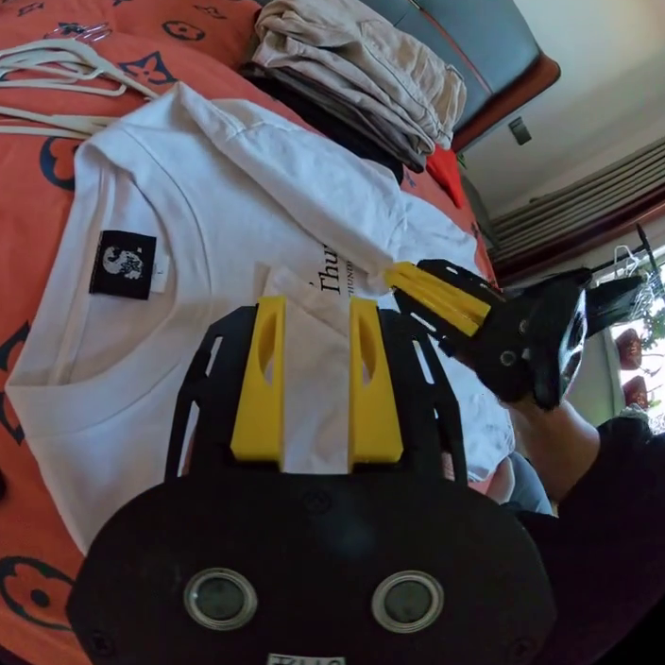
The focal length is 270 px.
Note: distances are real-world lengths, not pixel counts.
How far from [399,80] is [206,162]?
1.004ft

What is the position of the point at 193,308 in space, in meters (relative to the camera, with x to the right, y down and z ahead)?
(-0.088, -0.014, 0.153)

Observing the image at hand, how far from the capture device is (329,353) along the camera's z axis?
218 millimetres

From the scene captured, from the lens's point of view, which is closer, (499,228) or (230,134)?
(230,134)

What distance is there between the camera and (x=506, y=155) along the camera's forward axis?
1029 millimetres

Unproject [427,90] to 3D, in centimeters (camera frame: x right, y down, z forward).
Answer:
(17.2, -39.3, 30.8)

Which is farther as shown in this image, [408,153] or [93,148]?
[408,153]

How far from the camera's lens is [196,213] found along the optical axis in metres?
0.162

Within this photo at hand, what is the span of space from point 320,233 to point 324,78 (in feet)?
0.758

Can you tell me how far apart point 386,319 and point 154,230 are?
0.155 metres

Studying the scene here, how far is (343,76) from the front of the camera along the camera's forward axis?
23.8 cm

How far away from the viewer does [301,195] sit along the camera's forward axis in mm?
208

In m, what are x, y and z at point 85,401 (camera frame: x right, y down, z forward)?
(-0.122, 0.040, 0.095)

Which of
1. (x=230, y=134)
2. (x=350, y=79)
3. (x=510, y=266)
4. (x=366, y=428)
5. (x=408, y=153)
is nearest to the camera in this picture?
(x=366, y=428)

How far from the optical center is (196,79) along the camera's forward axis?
7.09 inches

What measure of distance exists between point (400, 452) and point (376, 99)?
42.6 centimetres

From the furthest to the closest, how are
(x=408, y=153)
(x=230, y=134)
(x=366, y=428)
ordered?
(x=408, y=153), (x=230, y=134), (x=366, y=428)

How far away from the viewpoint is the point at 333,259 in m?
0.247

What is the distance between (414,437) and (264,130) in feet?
0.835

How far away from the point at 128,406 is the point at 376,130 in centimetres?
45.1

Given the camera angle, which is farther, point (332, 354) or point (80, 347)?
point (332, 354)

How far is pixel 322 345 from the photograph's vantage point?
0.710ft

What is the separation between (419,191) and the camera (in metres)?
0.502
